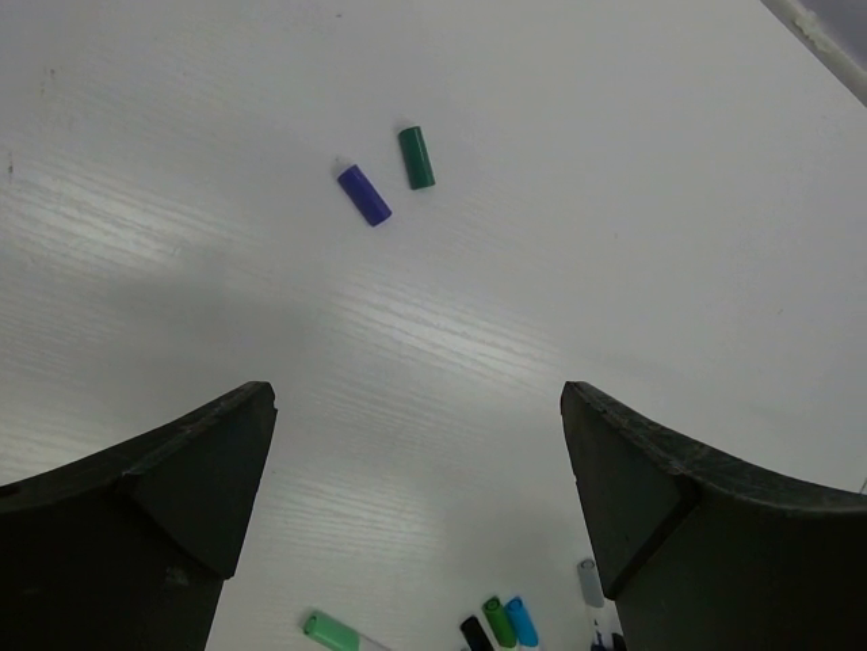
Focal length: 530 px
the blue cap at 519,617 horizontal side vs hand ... Right.
